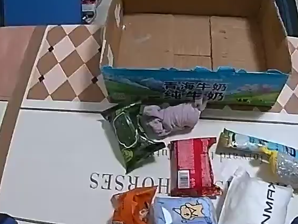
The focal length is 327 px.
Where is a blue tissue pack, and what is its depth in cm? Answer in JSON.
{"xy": [184, 216], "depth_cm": 47.8}
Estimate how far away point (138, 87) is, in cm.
57.0
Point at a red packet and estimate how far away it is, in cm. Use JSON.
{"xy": [193, 166], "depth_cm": 52.7}
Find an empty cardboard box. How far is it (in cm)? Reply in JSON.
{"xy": [194, 35], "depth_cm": 68.8}
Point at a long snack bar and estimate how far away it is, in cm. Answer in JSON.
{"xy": [257, 145], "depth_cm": 54.6}
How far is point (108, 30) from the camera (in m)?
0.58
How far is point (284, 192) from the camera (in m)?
0.49
